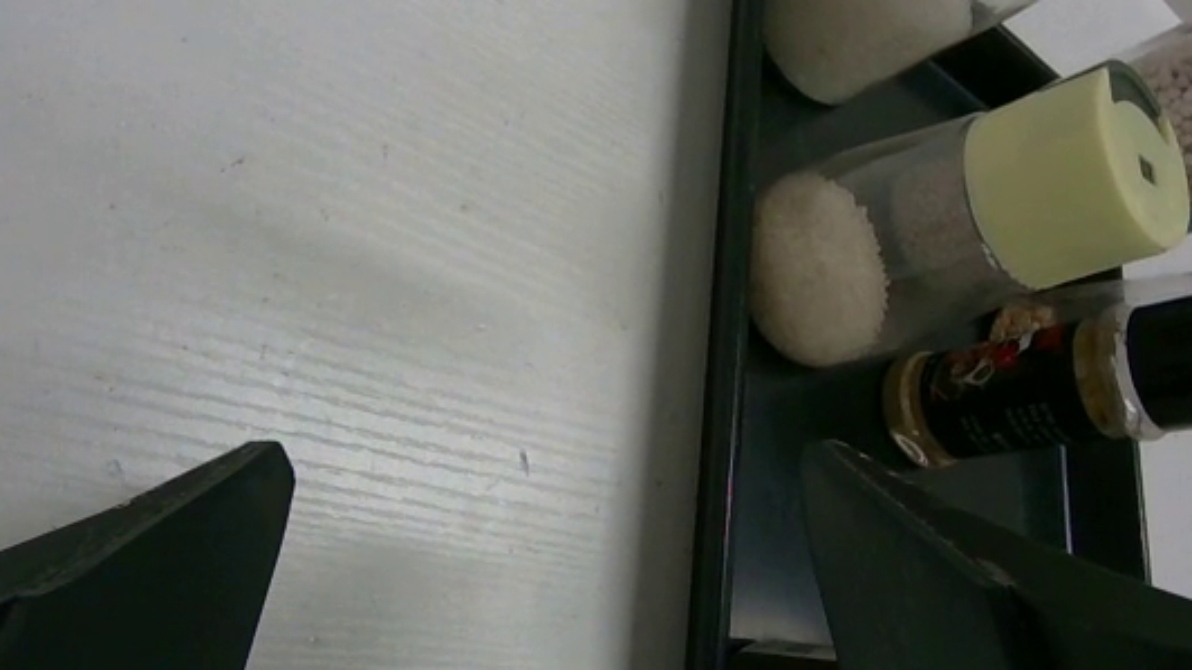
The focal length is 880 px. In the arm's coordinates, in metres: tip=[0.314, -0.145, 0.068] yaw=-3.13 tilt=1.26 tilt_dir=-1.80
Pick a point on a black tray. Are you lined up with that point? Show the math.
Black tray: pixel (1069, 498)
Where the gripper would land, going straight down: (395, 500)
Error right in the picture ≈ 0.303 m
Error up in the picture ≈ 0.026 m
Picture right, in the arm's axes = (cos(yaw), sin(yaw)) = (cos(-3.13), sin(-3.13)) = (-1.000, -0.012)
Picture up, in the arm's axes = (-sin(yaw), cos(yaw)) = (0.012, -1.000)
Move = error right · picture right + error up · picture up = 0.303 · (-1.000, -0.012) + 0.026 · (0.012, -1.000) = (-0.303, -0.030) m
Target = tip + move = (0.314, -0.145) + (-0.303, -0.030) = (0.011, -0.175) m
Distance to move = √((-0.303)² + (-0.030)²) = 0.304 m
Lined up (within 0.02 m)? 0.304 ≥ 0.02, so no
